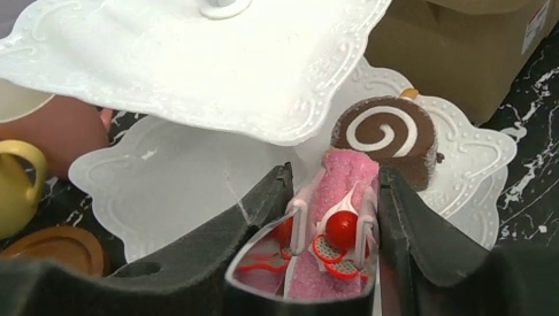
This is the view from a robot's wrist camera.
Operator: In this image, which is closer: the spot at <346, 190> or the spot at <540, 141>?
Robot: the spot at <346, 190>
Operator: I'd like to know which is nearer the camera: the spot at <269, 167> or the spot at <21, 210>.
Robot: the spot at <269, 167>
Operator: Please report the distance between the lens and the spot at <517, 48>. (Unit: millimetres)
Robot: about 412 mm
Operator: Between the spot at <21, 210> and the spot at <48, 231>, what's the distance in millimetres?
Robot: about 58 mm
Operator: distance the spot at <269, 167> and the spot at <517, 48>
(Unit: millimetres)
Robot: about 265 mm
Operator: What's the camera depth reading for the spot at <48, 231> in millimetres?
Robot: about 452 mm
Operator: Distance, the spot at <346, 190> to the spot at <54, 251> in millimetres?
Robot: about 366 mm
